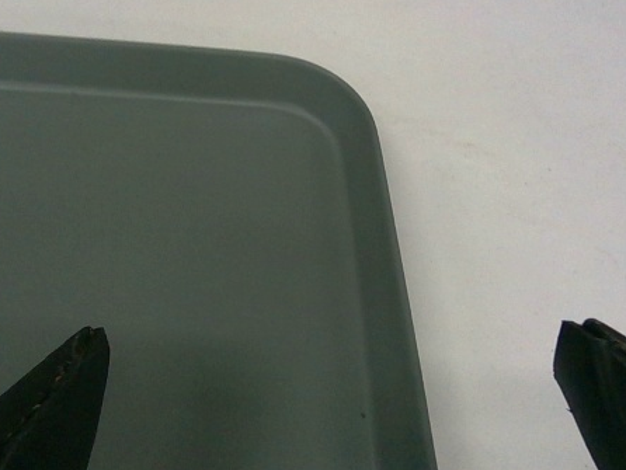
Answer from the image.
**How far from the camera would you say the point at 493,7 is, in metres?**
0.287 meters

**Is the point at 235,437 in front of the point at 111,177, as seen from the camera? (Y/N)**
Y

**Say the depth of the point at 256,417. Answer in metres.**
0.147 meters

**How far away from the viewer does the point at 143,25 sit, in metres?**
0.237 meters

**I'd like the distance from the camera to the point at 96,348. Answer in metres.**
0.092 meters

